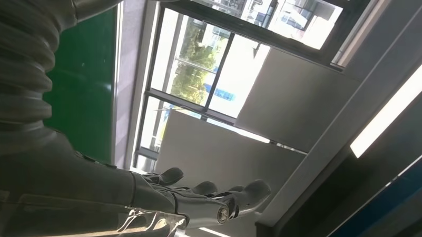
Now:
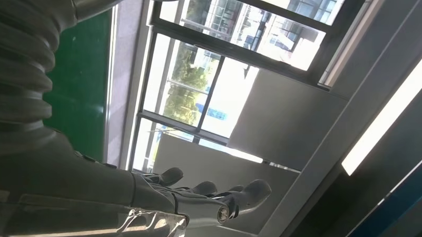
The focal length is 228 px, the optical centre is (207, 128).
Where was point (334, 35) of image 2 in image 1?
[352, 10]
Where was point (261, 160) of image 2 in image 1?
[267, 140]
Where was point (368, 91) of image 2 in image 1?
[383, 73]
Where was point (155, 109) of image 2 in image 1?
[162, 88]
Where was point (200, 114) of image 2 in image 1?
[208, 94]
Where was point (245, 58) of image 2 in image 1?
[256, 36]
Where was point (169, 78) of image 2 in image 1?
[177, 57]
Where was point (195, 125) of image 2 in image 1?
[203, 104]
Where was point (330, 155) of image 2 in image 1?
[338, 138]
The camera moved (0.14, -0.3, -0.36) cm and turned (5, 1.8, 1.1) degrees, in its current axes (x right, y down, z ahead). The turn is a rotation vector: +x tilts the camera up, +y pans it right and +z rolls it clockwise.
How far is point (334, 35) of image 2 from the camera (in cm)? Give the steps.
Match in image 1: (352, 10)
Lens distortion: small
Without the rotation = (352, 10) rotated by (-5, -1.8, -1.1) degrees = (335, 34)
Disparity in x = 335 - 334 = 1 px, too small to triangulate
Depth by eye: about 231.3 cm
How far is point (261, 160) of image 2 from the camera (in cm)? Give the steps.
Match in image 1: (267, 140)
Lens distortion: small
Without the rotation = (267, 140) rotated by (-5, -1.8, -1.1) degrees = (260, 159)
Disparity in x = 260 - 261 = -1 px, too small to triangulate
Depth by eye: about 308.2 cm
